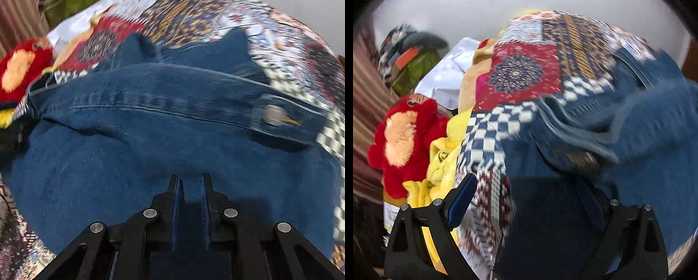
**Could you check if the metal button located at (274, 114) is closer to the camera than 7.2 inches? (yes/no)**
Yes

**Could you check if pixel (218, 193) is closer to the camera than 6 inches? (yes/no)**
Yes

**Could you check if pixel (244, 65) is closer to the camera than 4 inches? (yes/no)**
No

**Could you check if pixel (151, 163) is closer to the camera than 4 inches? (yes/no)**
No

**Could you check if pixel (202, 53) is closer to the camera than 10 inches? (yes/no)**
Yes

